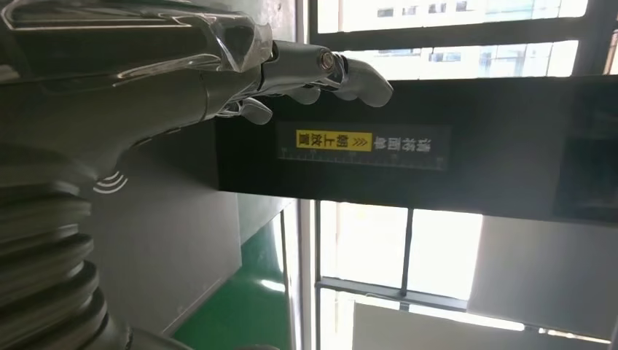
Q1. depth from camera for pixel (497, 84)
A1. 266mm

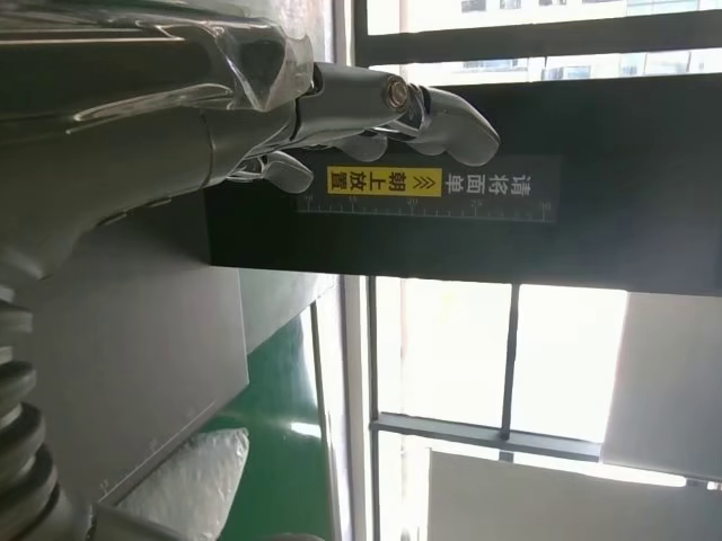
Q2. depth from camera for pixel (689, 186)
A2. 272mm

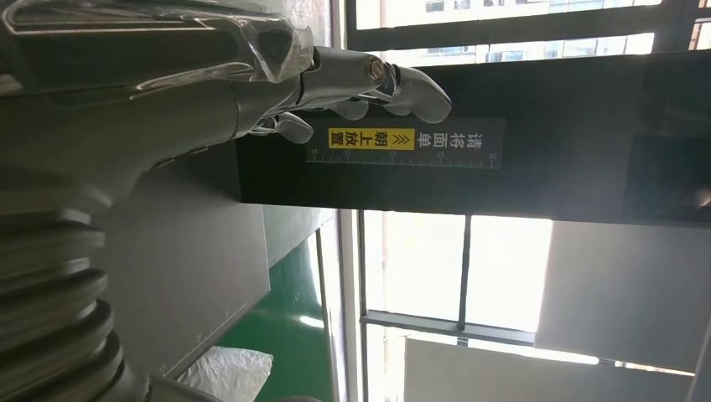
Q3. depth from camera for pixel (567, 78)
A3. 266mm

